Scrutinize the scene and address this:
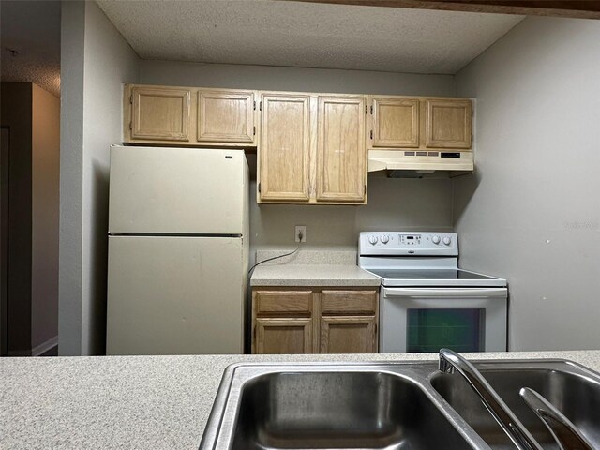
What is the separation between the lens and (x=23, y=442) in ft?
1.69

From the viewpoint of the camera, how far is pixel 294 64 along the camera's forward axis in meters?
2.63

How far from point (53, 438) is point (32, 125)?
133 inches

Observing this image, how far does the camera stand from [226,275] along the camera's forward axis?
1.96 m

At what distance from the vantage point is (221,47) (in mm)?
2387

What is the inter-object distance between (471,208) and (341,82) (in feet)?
4.51

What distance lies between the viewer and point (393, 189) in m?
2.78

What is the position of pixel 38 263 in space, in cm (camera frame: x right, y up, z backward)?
(-237, -35, -313)

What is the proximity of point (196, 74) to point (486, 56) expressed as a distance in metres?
2.07

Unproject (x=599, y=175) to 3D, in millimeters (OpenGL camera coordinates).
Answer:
(1282, 211, -1477)

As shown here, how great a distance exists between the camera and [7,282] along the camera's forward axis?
304cm

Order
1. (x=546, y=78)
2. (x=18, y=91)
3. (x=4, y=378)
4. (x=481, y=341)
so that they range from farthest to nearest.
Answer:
(x=18, y=91) > (x=481, y=341) > (x=546, y=78) > (x=4, y=378)

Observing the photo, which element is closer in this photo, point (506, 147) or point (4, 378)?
point (4, 378)

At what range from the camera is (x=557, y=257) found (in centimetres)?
170

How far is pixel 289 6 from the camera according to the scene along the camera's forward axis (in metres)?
1.90

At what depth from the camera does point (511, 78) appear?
2064mm

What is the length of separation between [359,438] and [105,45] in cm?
235

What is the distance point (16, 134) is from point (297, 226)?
2585mm

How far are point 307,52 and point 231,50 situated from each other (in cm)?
53

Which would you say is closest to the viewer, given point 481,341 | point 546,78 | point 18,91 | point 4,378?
point 4,378

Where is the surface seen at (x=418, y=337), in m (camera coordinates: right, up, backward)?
(0.72, -0.68, -2.08)

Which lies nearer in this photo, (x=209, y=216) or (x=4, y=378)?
(x=4, y=378)
